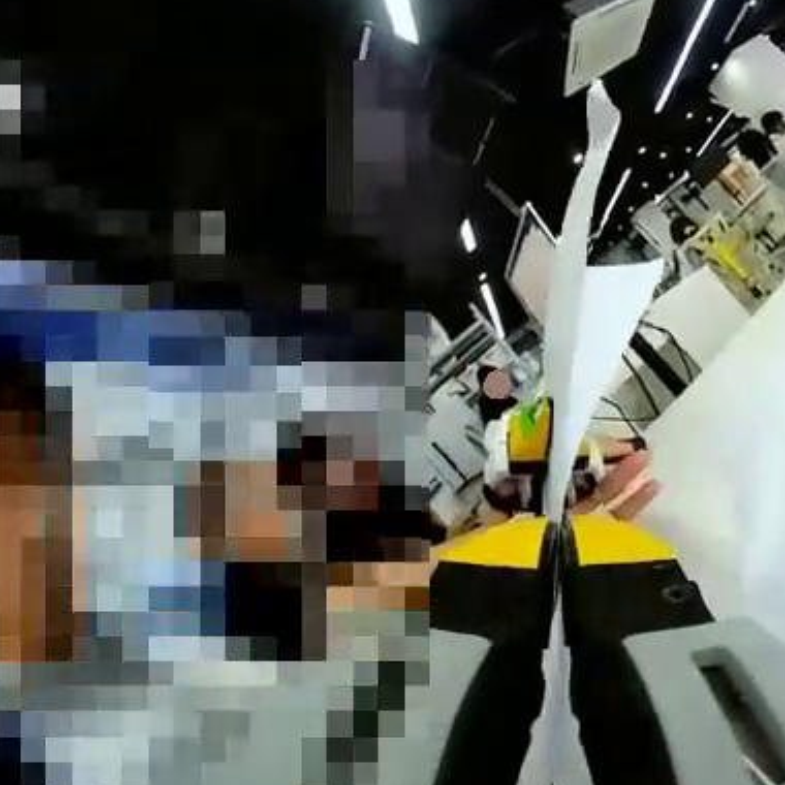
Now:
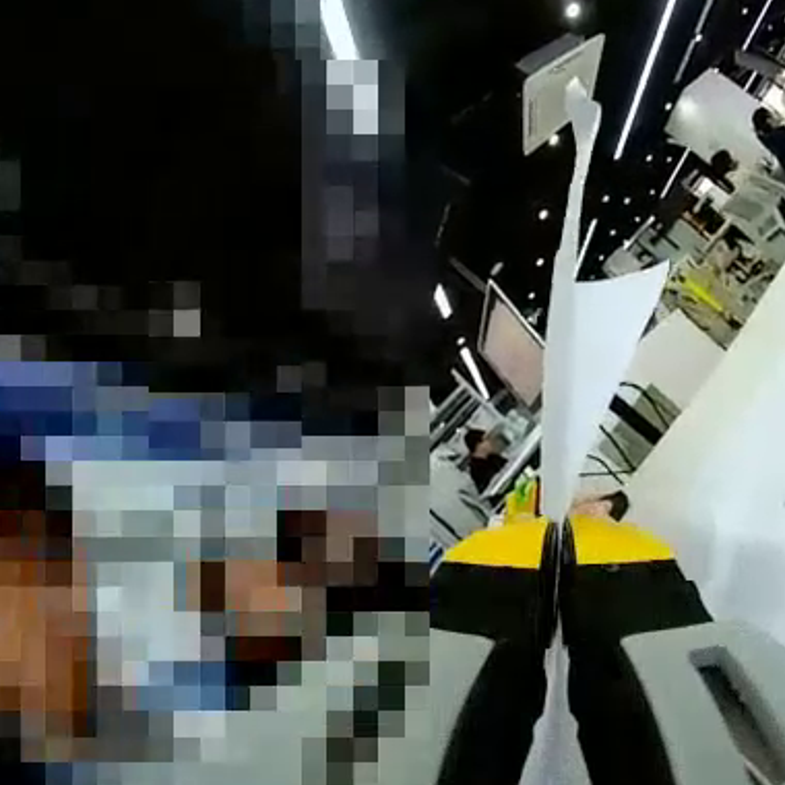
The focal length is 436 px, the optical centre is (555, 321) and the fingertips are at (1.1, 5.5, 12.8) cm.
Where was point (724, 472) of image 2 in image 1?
[752, 426]
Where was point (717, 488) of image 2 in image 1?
[745, 441]
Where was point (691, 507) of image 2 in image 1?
[716, 458]
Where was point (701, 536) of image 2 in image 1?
[729, 490]
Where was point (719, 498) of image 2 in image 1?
[748, 451]
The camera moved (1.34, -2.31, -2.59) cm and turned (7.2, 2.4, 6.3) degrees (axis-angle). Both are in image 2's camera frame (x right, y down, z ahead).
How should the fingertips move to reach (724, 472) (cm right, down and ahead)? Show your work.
Match in image 1: (752, 426)
Lens distortion: too large to triangulate
Depth ≈ 34.0 cm
Right of the camera ≈ 14.5 cm
Down from the camera ≈ 13.0 cm
Offset = (right, down, depth) - fingertips = (14.5, 13.0, 34.0) - (1.1, 5.5, 12.8) = (13.4, 7.5, 21.2) cm
Between the fingers? no
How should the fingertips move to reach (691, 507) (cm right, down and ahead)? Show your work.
Match in image 1: (716, 458)
Lens distortion: large, but it has little effect on this depth
Without the rotation = (716, 458) rotated by (-7.2, -2.4, -6.3) degrees = (720, 500)
Shift in x = 720 - 691 = 29 px
Pixels from centre = 720 - 555 = 165 px
Depth = (focal length × move right - pixels from centre × move ahead) / shift = (436 × 1.34 - 165 × (-2.59)) / 29 = (584.24 - (-427.35)) / 29 = 1011.59 / 29 = 34.9 cm
Right of the camera ≈ 12.0 cm
Down from the camera ≈ 16.5 cm
Offset = (right, down, depth) - fingertips = (12.0, 16.5, 34.9) - (1.1, 5.5, 12.8) = (10.9, 11.0, 22.1) cm
Between the fingers? no
